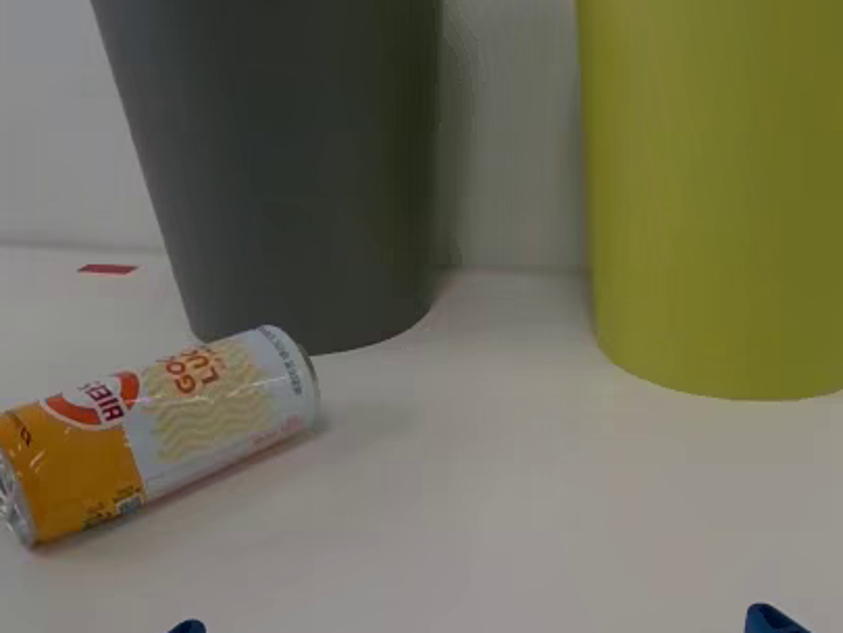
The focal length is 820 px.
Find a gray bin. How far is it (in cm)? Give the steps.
Position in the image: (269, 121)
Edge pixels: (130, 129), (438, 129)
Size in the image = 438 - 130 = 308 px
Actual size ≈ 16.7 cm
Distance from the camera = focal length * actual size / size in the image = 820 * 16.7 / 308 = 44.5 cm
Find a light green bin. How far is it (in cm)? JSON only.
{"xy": [769, 123], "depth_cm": 34.3}
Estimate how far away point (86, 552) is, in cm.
31.5
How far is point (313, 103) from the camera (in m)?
0.405
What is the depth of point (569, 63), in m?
0.522
